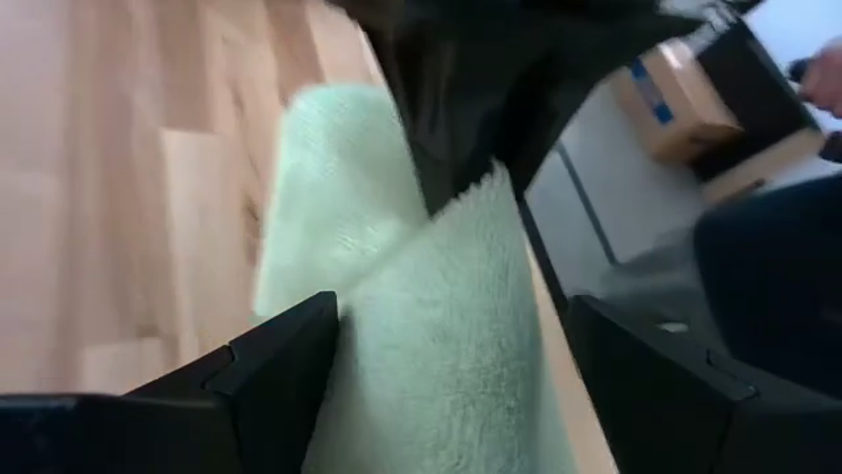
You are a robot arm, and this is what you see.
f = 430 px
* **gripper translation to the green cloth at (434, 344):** 8 mm to the left / 2 mm down / 11 mm back
